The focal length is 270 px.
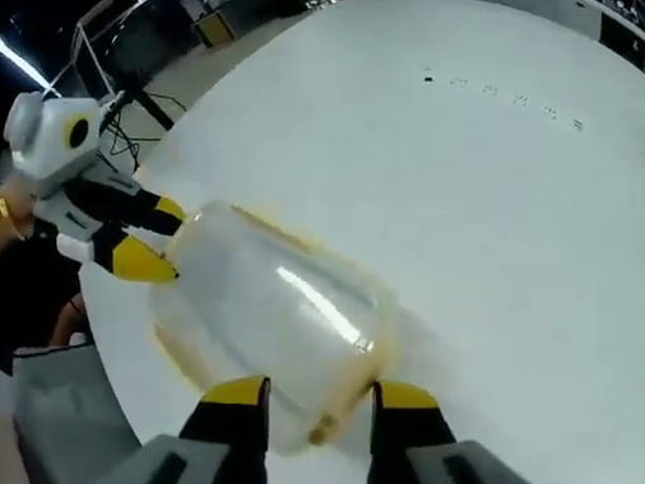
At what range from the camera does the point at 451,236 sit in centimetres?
19.6

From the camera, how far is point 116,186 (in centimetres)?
18.2

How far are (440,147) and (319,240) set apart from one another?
15.2cm

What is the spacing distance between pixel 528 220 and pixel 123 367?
0.476 m

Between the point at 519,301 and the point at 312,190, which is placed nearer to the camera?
the point at 519,301

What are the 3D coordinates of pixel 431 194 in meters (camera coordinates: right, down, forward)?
(0.095, -0.042, 0.219)

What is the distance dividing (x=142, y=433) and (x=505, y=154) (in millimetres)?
498

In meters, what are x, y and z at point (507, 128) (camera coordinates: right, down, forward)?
(0.201, -0.125, 0.221)

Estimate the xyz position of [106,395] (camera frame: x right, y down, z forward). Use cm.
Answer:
(-29.7, 20.9, 23.3)

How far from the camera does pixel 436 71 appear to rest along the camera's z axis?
11.70 inches

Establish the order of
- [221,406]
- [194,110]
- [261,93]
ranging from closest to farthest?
[221,406] < [261,93] < [194,110]

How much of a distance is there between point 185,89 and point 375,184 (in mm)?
3690

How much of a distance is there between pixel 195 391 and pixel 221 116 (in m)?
0.435

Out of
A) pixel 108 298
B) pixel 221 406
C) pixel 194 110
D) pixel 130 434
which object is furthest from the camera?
pixel 194 110

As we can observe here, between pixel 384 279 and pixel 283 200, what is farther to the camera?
pixel 283 200

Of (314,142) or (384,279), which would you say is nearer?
(384,279)

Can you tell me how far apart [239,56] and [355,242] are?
3559 mm

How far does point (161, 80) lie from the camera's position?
3.765 meters

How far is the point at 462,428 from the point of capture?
0.131m

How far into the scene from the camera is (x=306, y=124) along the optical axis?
0.321 meters

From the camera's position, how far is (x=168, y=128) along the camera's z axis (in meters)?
0.712

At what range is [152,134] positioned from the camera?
86.94 inches

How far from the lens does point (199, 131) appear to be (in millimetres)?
429
